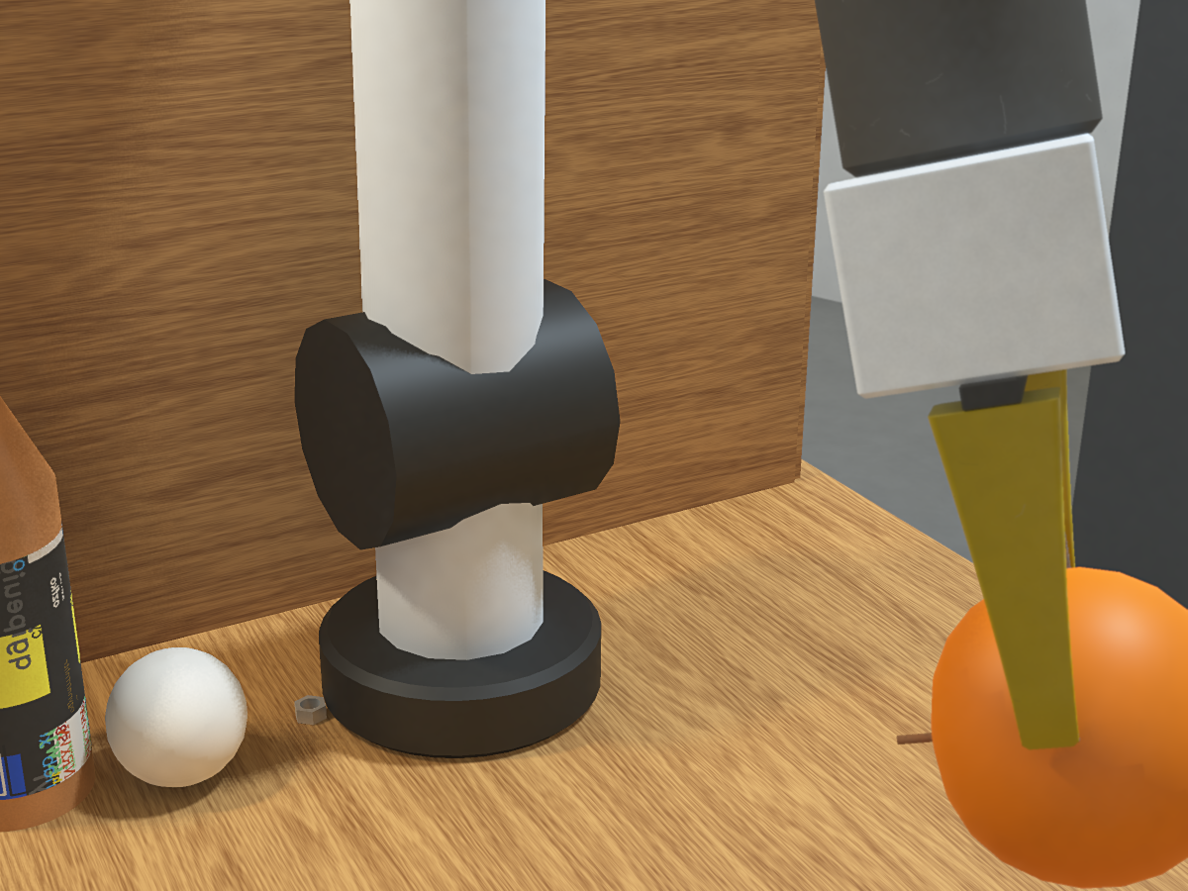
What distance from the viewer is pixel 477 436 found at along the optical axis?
0.65 metres

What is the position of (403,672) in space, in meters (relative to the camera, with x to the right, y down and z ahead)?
(-0.081, 0.097, 0.687)

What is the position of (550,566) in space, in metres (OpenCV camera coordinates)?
(-0.023, 0.064, 0.855)

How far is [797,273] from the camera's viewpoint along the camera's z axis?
90.4cm

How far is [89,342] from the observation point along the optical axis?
0.71 m

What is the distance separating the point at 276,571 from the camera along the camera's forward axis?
0.80 metres

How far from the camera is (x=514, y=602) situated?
2.290 feet

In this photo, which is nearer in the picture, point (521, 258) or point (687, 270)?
point (521, 258)

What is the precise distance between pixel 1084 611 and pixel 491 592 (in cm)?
33.2

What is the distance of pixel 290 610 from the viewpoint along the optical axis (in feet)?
2.65

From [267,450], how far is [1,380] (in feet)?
0.42

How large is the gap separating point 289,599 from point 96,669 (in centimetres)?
10.0

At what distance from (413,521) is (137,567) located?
181 mm

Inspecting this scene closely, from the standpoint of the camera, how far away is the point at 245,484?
77.2 cm

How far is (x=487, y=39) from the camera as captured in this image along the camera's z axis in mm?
596

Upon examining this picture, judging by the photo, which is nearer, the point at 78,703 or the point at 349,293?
the point at 78,703

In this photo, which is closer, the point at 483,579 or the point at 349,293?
the point at 483,579
